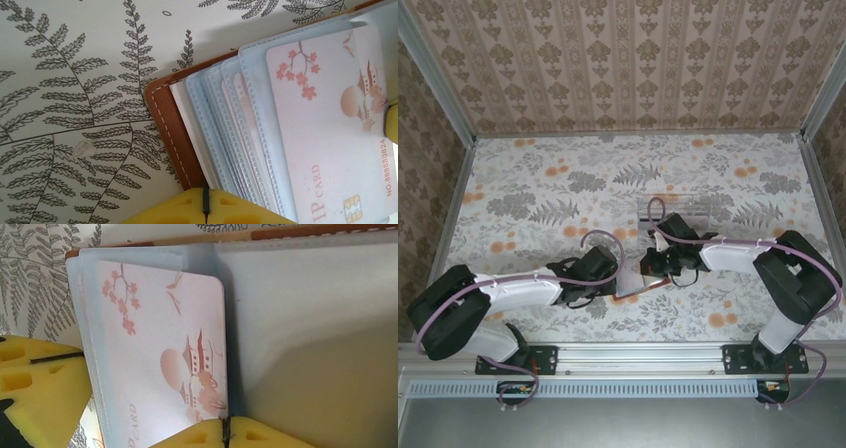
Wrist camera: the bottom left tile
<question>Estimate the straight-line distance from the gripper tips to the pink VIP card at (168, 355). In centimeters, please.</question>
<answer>2.7 centimeters.</answer>
